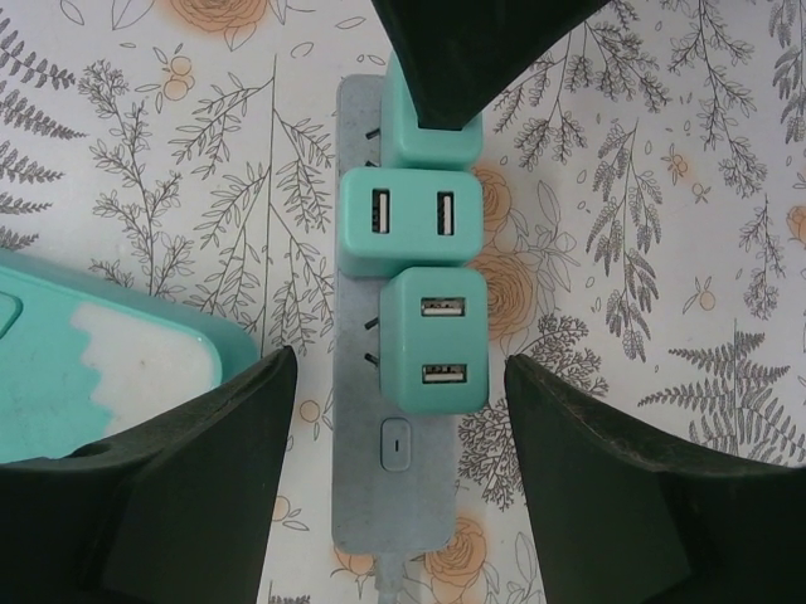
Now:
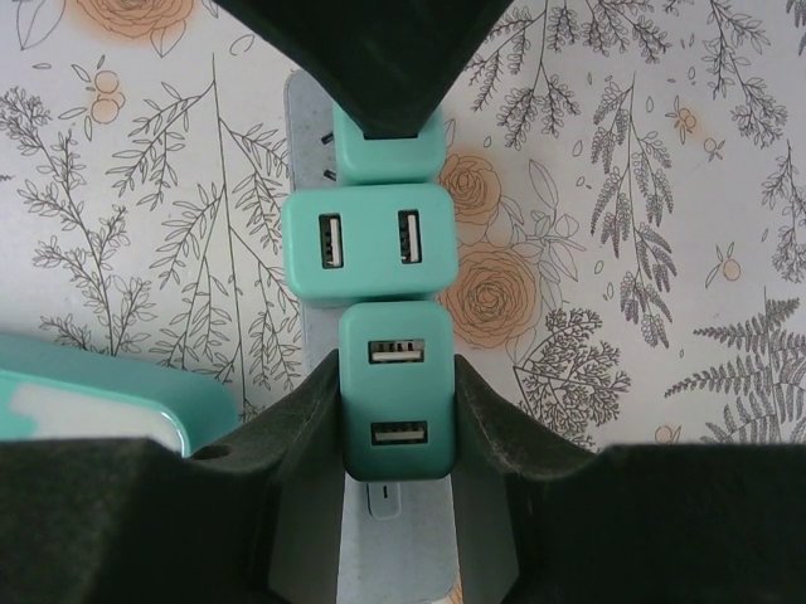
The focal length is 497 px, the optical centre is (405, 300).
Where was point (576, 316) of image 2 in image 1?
[565, 323]
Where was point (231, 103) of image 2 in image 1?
[285, 98]
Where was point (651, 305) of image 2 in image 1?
[633, 322]
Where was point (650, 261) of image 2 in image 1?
[636, 283]
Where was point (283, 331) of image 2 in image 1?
[305, 301]
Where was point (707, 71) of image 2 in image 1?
[700, 125]
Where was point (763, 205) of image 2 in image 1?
[740, 248]
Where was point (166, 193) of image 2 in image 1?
[218, 166]
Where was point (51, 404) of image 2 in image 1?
[106, 323]
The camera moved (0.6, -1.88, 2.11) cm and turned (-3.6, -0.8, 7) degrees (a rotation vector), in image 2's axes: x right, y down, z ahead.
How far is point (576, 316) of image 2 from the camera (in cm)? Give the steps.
In image 1: (565, 323)
Lens distortion: small
Corrected for the turn = (565, 323) rotated by (3.6, 0.8, -7) degrees = (572, 272)
Parallax in y = 272 − 316 = -44 px
Pixels from centre = 272 − 300 = -28 px
Depth = (focal length × move down − pixels from centre × move ahead) ÷ parallax = (497 × (-1.88) − (-28) × 2.11) ÷ (-44) = (-934.36 − (-59.08)) ÷ (-44) = -875.28 ÷ (-44) = 19.9 cm
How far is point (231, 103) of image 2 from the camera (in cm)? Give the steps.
In image 1: (285, 98)
Lens distortion: small
Corrected for the turn = (285, 98) rotated by (3.6, 0.8, -7) degrees = (263, 78)
Parallax in x = 263 − 231 = 32 px
Pixels from centre = 263 − 405 = -142 px
Depth = (focal length × move right − pixels from centre × move ahead) ÷ parallax = (497 × 0.6 − (-142) × 2.11) ÷ 32 = (298.2 − (-299.62)) ÷ 32 = 597.82 ÷ 32 = 18.7 cm
